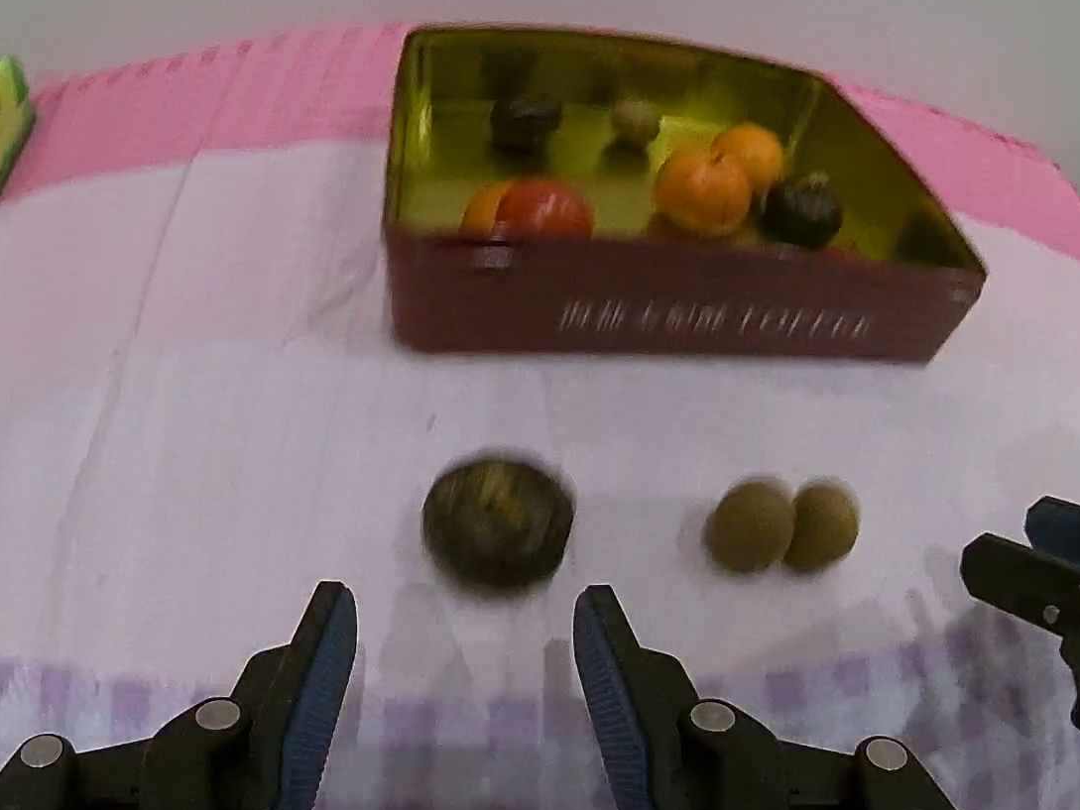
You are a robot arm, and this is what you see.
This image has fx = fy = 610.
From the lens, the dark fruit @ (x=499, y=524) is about 14.2cm away.
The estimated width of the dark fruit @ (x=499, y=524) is 3.6cm.
